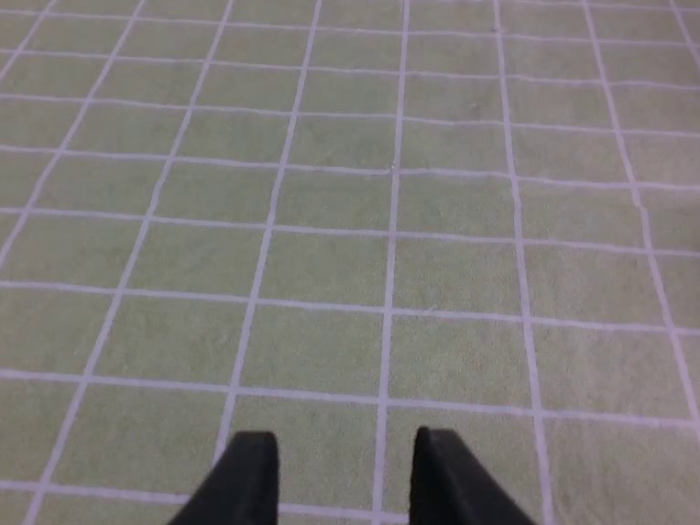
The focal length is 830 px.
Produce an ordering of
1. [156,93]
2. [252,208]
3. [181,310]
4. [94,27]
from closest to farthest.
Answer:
[181,310] < [252,208] < [156,93] < [94,27]

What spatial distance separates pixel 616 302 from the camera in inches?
11.64

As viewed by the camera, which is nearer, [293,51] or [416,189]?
[416,189]

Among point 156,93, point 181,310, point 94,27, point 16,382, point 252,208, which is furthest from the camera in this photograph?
point 94,27

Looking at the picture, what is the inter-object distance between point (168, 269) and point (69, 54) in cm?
16.9

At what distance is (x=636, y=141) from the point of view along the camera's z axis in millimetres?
365

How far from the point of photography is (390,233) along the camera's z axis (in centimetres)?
31.9

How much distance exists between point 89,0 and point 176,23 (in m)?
0.06

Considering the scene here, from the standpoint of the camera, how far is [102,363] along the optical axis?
269 millimetres

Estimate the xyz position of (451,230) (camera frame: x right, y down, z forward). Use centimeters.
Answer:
(3.9, -1.2, 32.1)

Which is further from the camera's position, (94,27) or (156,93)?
(94,27)

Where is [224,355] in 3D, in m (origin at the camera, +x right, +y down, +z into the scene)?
(-0.042, 0.031, 0.273)

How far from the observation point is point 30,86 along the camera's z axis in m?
0.39

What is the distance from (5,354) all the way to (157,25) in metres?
0.23

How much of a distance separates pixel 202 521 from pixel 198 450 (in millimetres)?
166

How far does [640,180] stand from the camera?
13.60 inches

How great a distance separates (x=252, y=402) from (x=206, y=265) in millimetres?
66

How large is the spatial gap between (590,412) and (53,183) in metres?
0.22

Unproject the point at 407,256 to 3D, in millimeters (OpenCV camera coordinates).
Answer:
(21, -2, 310)

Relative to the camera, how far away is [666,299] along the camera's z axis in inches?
11.71

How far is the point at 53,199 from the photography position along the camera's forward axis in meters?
0.33

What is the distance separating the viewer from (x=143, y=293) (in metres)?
0.29
